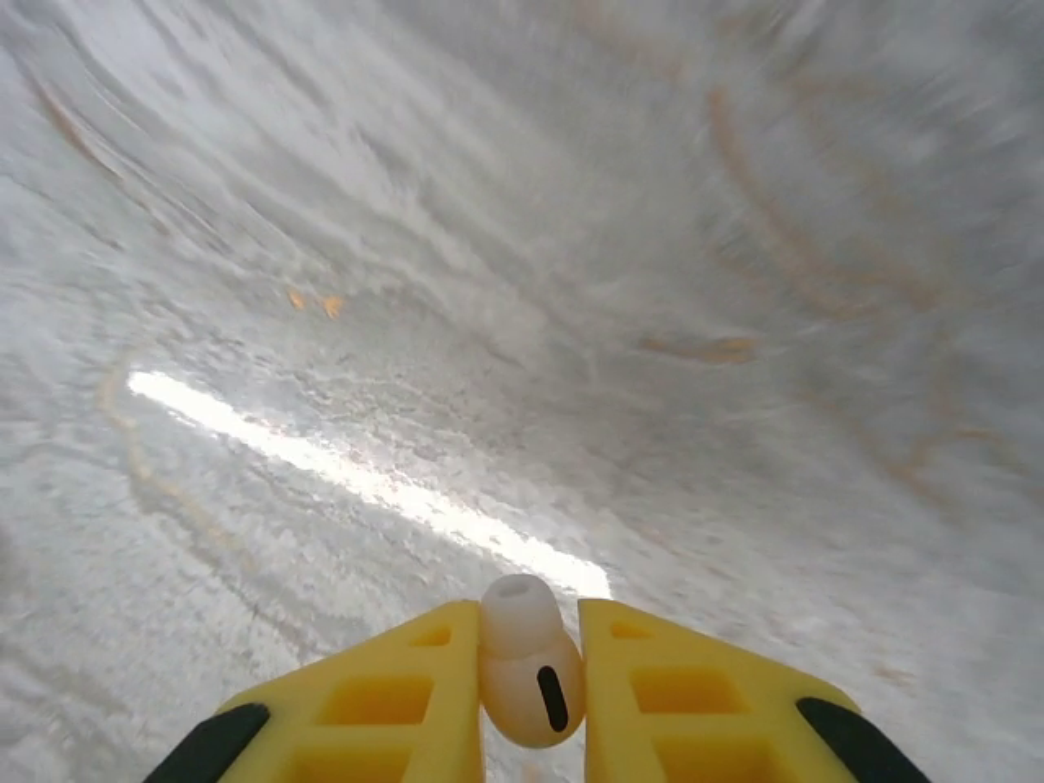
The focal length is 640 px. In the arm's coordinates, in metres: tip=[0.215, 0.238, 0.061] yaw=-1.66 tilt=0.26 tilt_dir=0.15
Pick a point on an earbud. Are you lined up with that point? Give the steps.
Earbud: pixel (530, 667)
Where the gripper would land: (531, 633)
Offset right in the image ≈ 0.001 m
Offset up in the image ≈ 0.002 m
Image right, in the arm's axes = (cos(yaw), sin(yaw)) = (cos(-1.66), sin(-1.66)) = (-0.089, -0.996)
Image up, in the arm's axes = (-sin(yaw), cos(yaw)) = (0.996, -0.089)
Move = offset right × image right + offset up × image up = 0.001 × (-0.089, -0.996) + 0.002 × (0.996, -0.089) = (0.002, -0.001) m
Goal = tip + move = (0.215, 0.238) + (0.002, -0.001) = (0.217, 0.237) m
Length of the move = √(0.002² + (-0.001)²) = 0.002 m
Lined up (within 0.02 m)? 0.002 < 0.02, so yes
